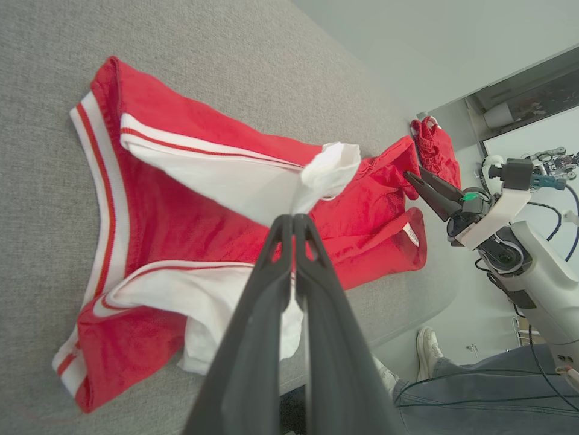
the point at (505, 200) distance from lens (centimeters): 32.7
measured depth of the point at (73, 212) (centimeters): 15.6
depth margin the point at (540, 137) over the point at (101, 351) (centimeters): 281.1
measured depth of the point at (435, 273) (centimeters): 55.5
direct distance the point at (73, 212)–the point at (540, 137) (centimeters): 400.2
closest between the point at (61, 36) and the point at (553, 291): point at (61, 36)
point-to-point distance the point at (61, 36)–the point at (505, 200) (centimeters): 42.7
